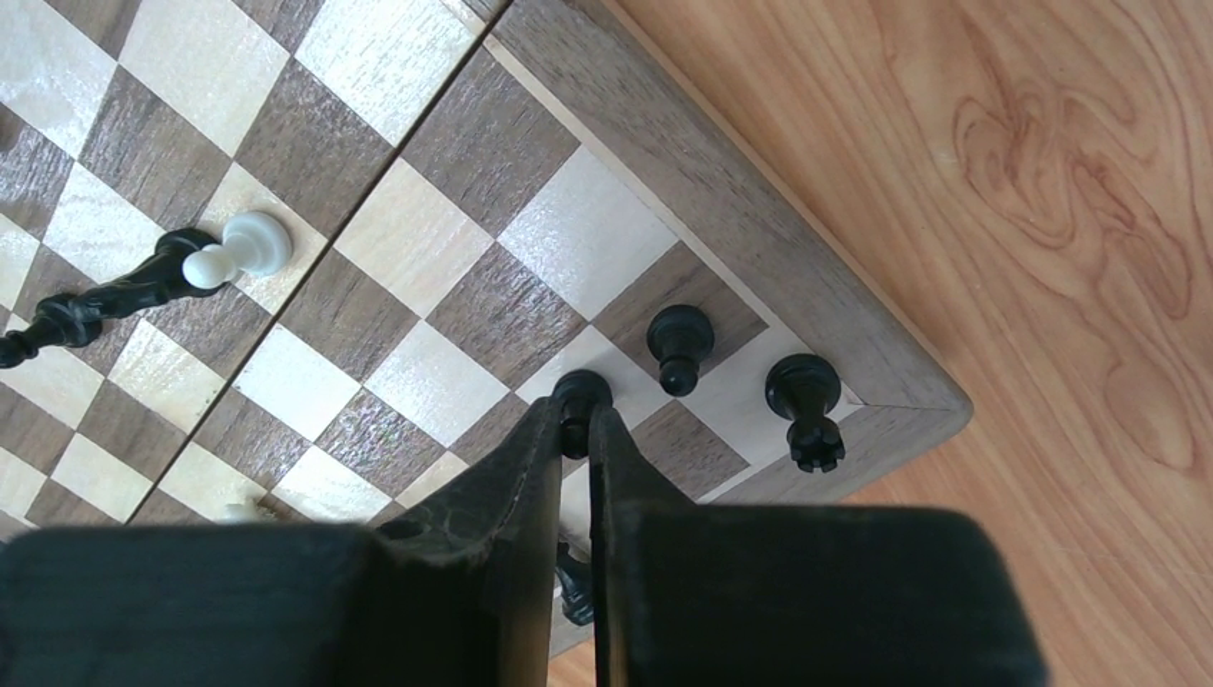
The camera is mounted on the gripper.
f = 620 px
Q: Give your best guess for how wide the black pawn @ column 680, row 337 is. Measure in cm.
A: 1.4 centimeters
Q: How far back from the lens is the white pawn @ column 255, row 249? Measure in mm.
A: 144 millimeters
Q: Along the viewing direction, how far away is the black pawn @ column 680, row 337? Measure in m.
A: 0.141 meters
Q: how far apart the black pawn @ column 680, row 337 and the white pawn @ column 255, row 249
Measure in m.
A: 0.102 meters
